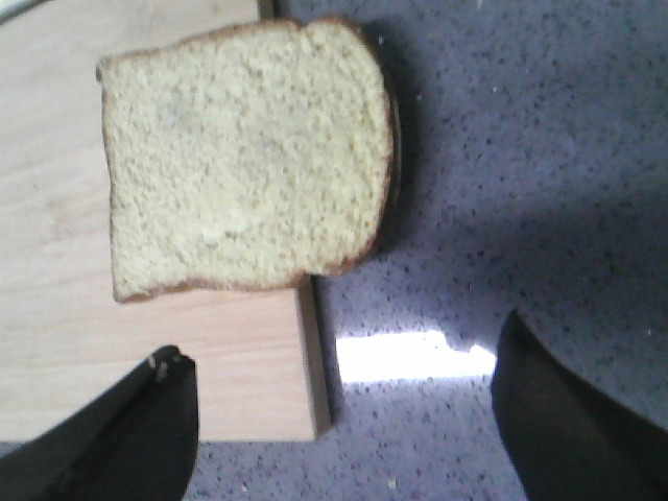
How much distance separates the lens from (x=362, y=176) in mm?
200

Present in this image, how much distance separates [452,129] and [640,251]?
0.278 ft

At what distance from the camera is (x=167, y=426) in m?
0.099

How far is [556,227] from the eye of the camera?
7.92 inches

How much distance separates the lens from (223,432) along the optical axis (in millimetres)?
244

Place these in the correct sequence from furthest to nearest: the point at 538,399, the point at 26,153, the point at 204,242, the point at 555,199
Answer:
the point at 26,153, the point at 204,242, the point at 555,199, the point at 538,399

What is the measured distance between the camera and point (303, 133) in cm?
20.9

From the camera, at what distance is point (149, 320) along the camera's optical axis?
0.263 m

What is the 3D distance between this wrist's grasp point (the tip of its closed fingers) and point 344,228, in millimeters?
93

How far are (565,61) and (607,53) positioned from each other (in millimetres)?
15

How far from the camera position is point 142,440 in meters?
0.089

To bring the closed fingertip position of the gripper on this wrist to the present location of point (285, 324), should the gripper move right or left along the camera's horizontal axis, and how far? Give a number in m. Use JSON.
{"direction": "left", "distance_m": 0.023}

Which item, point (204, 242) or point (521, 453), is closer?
point (521, 453)

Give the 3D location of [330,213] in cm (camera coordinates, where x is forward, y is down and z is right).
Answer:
(20.5, -1.0, 0.0)

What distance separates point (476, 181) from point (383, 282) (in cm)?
5.9

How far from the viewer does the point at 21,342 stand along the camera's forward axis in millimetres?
300

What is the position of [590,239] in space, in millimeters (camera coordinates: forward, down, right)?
(197, 0, 98)

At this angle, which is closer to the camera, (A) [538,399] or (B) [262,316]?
(A) [538,399]

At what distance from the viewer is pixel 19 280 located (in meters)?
0.301

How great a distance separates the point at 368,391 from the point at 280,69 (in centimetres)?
14.4

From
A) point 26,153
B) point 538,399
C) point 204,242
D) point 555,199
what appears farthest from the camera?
point 26,153

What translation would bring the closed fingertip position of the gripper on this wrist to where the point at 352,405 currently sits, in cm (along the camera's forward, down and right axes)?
(11.7, 4.4, 0.7)

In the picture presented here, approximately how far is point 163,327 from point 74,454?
0.634 ft

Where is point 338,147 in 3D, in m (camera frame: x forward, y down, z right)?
(0.204, -0.036, 0.003)

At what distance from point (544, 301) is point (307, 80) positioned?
128 mm

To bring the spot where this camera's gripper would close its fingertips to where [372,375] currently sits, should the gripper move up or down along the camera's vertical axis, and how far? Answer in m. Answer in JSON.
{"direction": "down", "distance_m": 0.029}

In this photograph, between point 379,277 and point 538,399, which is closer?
point 538,399
